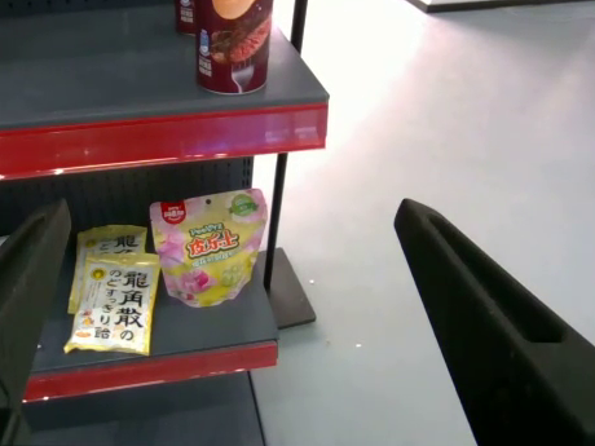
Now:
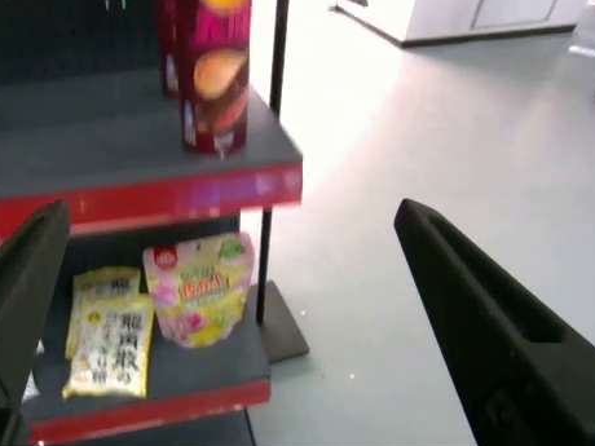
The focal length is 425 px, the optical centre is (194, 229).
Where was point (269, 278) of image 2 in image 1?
[279, 245]
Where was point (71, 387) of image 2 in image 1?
[73, 342]
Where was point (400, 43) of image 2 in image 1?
[426, 6]
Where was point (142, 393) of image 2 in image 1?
[146, 351]
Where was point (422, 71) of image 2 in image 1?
[446, 37]
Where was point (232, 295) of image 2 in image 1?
[241, 254]
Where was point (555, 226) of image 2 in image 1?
[576, 203]
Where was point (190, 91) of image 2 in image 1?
[208, 13]
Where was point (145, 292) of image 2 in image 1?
[151, 250]
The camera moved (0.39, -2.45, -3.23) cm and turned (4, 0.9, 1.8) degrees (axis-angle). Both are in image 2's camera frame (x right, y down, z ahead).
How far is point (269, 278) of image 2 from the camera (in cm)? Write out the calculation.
Same point in image 1: (279, 245)
Lens distortion: small
Corrected for the turn = (279, 245) rotated by (-4, -0.9, -1.8) degrees = (273, 272)
Parallax in y = 272 - 278 = -6 px, too small to triangulate
Depth: about 157.5 cm
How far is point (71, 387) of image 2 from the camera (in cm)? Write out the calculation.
Same point in image 1: (73, 342)
Lens distortion: small
Corrected for the turn = (73, 342) rotated by (-4, -0.9, -1.8) degrees = (67, 379)
Parallax in y = 379 - 387 = -8 px, too small to triangulate
Depth: about 68.2 cm
